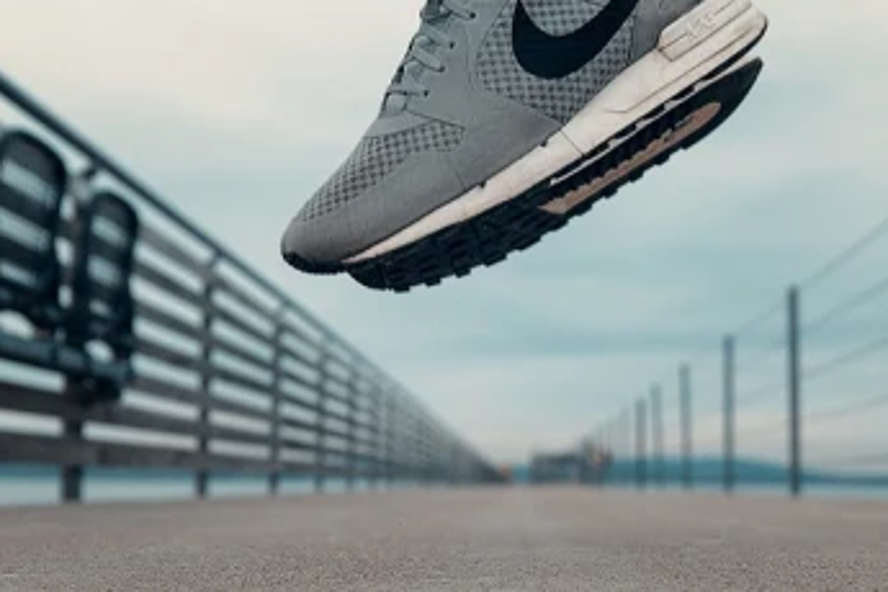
> Judging from the image, how far is the dark rubber outsole at (564, 184) from the gray nike sneaker at (534, 86)?
2.2 in
> How far is pixel (474, 158) from where the picture was taken?
28.4 in
> Measure the straight-line distance from pixel (472, 19) to pixel (474, 158).
3.1 in
> In this photo, does the dark rubber outsole lie less than 68 in from the point the shot was taken from? Reply YES or NO.
YES
> What's the depth to the gray nike sneaker?
28.9 in
> Camera-to-pixel (528, 57) range?
28.9 in
> what's the real distance pixel (495, 127) to pixel (528, 57)
1.7 in
> I want to know how far pixel (472, 19) is from the camera.
29.0 in
